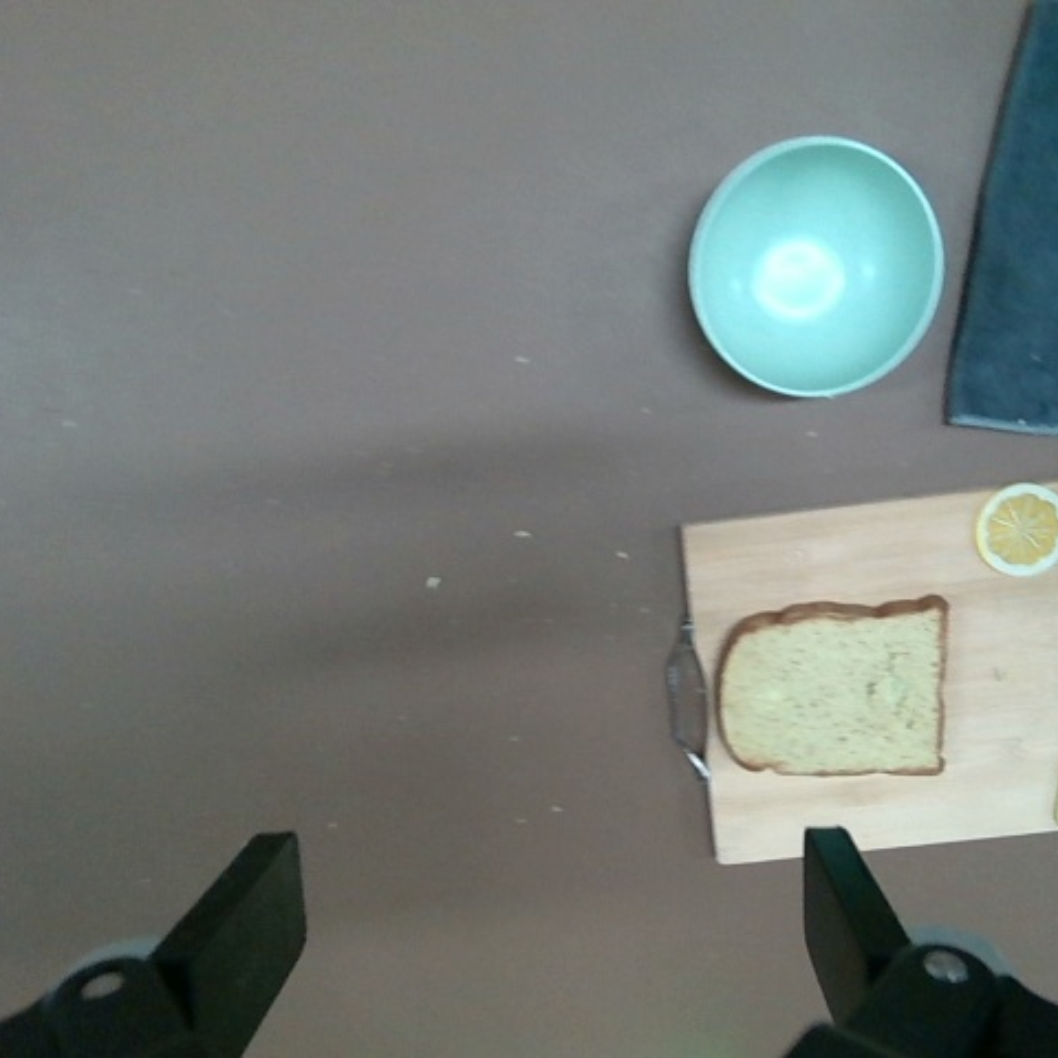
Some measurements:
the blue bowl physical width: 13.6 cm
